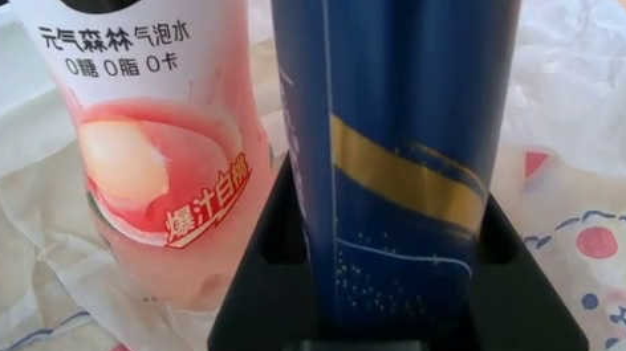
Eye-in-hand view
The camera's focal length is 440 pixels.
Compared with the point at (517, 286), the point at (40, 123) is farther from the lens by 10.4 cm.
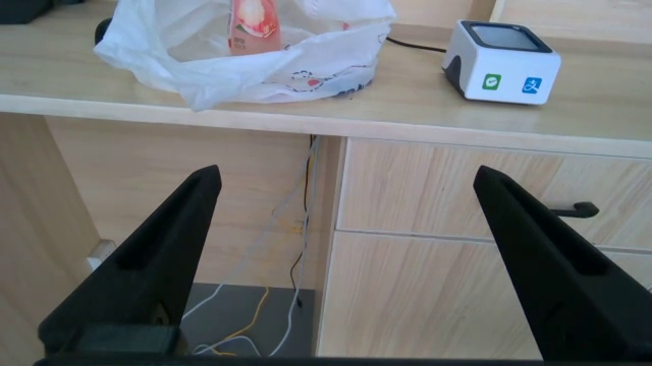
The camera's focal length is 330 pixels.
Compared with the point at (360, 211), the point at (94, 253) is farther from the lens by 66.7 cm.
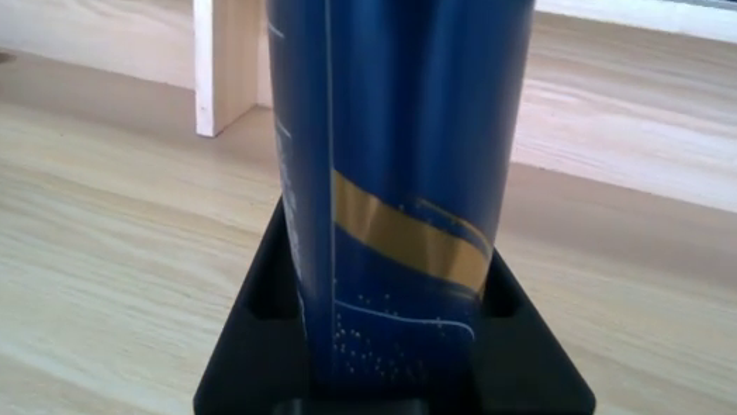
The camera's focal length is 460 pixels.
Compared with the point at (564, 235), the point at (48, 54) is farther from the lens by 16.0 cm.
